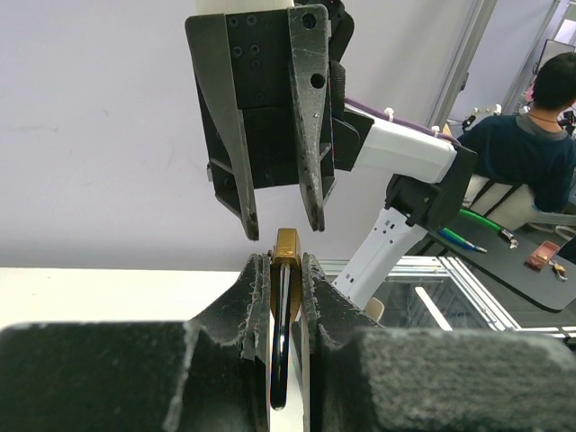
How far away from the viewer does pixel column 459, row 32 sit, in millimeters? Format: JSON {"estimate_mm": 662}
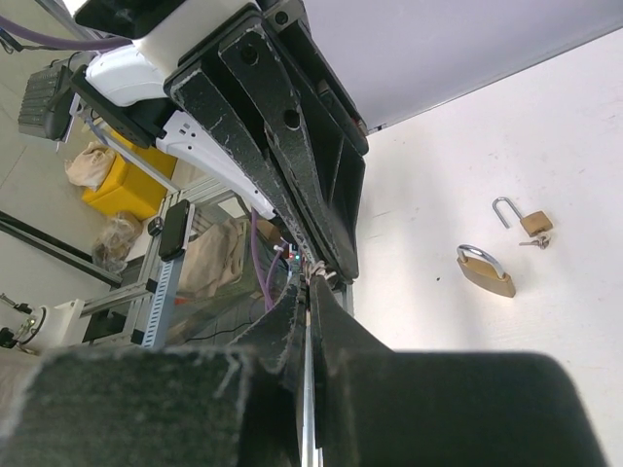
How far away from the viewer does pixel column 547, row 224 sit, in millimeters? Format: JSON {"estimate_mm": 483}
